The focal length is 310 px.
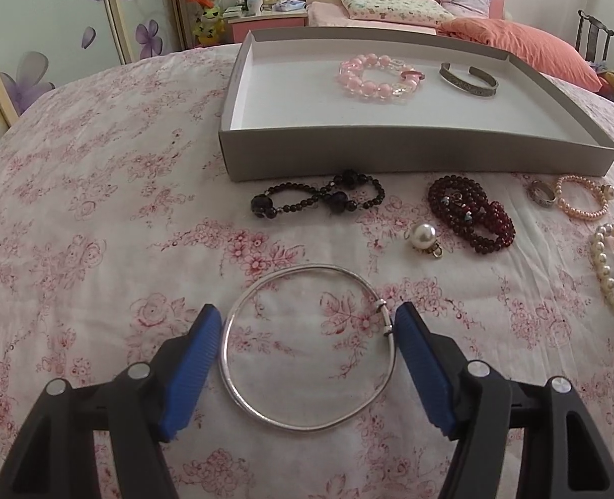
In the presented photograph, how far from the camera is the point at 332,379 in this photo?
0.110 meters

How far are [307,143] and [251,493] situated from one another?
0.157 metres

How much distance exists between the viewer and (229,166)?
15.9cm

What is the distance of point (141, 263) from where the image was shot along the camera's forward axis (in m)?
0.139

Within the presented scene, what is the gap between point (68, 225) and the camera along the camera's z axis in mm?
155

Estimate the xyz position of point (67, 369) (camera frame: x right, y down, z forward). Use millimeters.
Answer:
(-113, 58, 105)

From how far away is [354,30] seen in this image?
0.266 m

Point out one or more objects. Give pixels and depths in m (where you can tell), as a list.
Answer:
- silver bangle [308,350]
- black bead bracelet [319,195]
- floral bedspread [59,256]: 0.141 m
- dark red bead strand [471,210]
- loose pearl pendant [424,238]: 0.138 m

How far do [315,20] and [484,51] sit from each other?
1.471 m

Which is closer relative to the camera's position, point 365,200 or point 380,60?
point 365,200

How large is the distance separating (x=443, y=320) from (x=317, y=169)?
101 millimetres

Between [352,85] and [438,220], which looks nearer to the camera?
[438,220]

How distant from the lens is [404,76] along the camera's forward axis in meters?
0.239

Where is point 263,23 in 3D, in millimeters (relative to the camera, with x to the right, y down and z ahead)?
(-256, -1309, 1443)

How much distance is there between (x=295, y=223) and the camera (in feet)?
0.503

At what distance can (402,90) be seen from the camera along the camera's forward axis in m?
0.222

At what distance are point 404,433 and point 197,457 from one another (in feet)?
0.254

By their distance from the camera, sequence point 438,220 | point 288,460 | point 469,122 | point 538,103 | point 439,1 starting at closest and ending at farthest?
point 288,460 → point 438,220 → point 469,122 → point 538,103 → point 439,1
